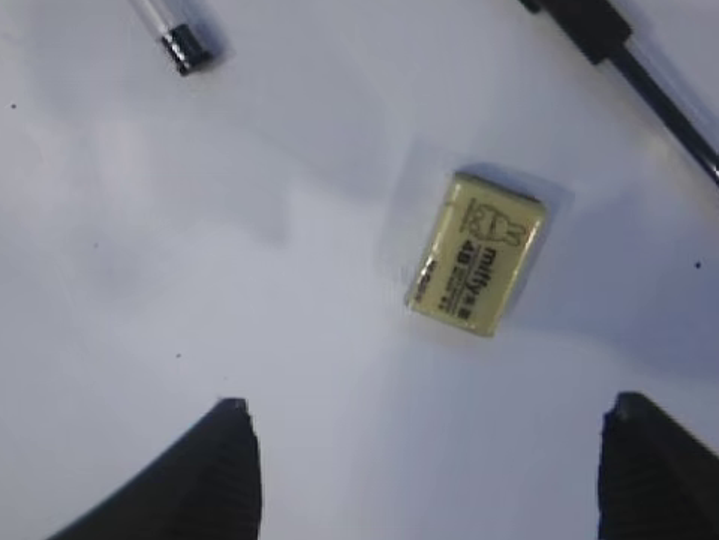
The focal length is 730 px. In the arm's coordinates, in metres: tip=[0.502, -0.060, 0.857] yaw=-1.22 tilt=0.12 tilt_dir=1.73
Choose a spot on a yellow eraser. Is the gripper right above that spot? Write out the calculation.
Yellow eraser: pixel (490, 224)
Where the gripper would land: (445, 293)
Error right in the picture ~ 0.010 m
Error up in the picture ~ 0.016 m
Picture right, in the arm's axes = (cos(yaw), sin(yaw)) = (cos(-1.22), sin(-1.22)) = (0.344, -0.939)
Picture up, in the arm's axes = (-sin(yaw), cos(yaw)) = (0.939, 0.344)
Move = error right * picture right + error up * picture up = 0.010 * (0.344, -0.939) + 0.016 * (0.939, 0.344) = (0.018, -0.004) m
Goal = tip + move = (0.502, -0.060) + (0.018, -0.004) = (0.520, -0.064) m
Distance to move = sqrt(0.018**2 + (-0.004)**2) = 0.018 m
Lined up (within 0.02 m)? 0.018 < 0.02, so yes
